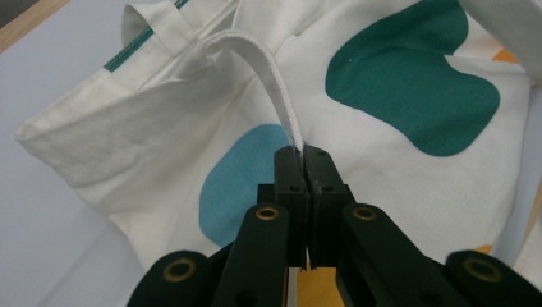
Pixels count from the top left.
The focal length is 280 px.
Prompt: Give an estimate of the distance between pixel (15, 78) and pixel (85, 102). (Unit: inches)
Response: 7.4

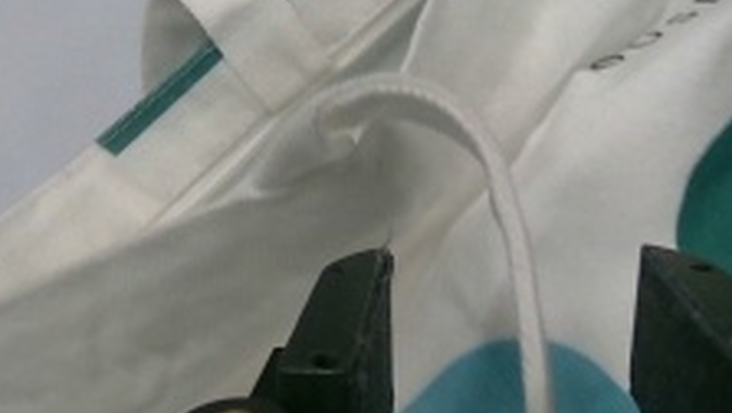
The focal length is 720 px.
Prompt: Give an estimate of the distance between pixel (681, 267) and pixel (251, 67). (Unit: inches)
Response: 5.3

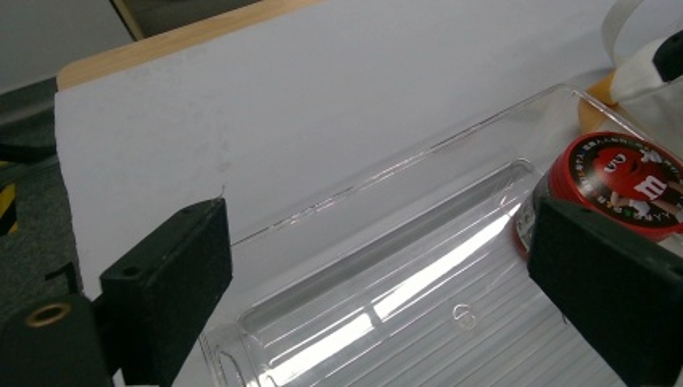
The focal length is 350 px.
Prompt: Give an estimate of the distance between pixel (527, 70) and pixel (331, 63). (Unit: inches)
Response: 7.8

